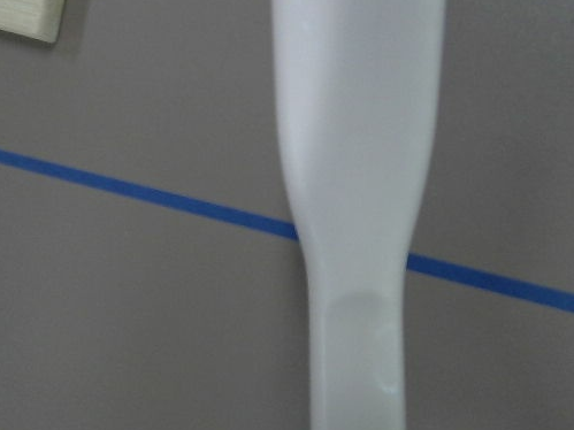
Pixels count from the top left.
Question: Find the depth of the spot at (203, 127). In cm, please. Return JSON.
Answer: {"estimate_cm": 33.5}

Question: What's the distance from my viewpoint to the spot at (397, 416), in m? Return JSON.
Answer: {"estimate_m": 0.148}

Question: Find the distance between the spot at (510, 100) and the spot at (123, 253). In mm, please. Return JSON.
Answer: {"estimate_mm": 258}

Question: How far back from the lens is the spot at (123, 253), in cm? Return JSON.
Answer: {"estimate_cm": 36.2}

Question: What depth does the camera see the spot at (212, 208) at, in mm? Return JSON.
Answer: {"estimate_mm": 338}

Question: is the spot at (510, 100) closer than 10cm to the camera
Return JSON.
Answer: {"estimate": false}

